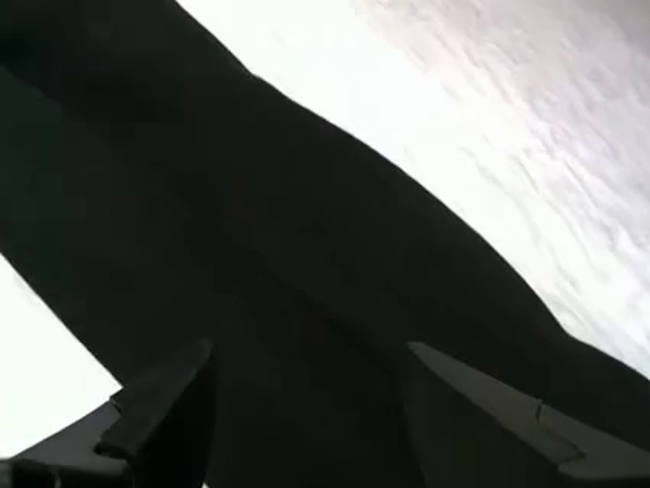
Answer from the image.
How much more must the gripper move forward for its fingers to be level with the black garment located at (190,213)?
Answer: 11.0cm.
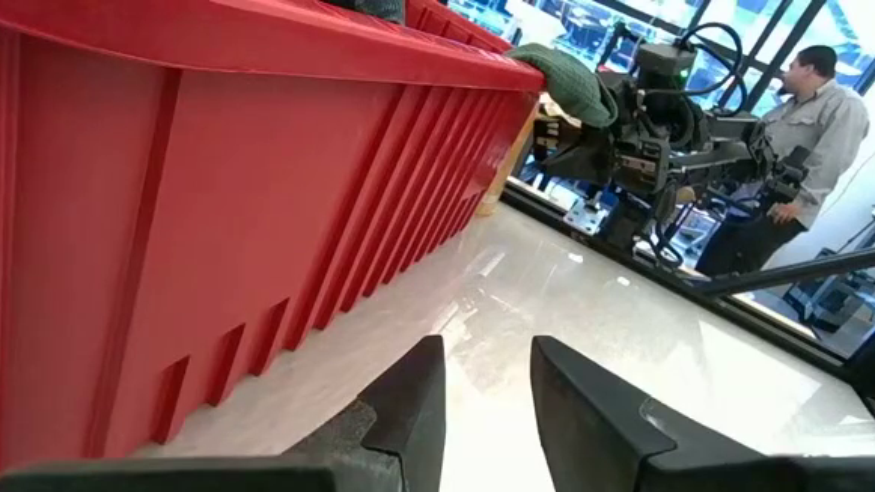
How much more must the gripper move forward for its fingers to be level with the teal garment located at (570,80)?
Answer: 39.4cm.
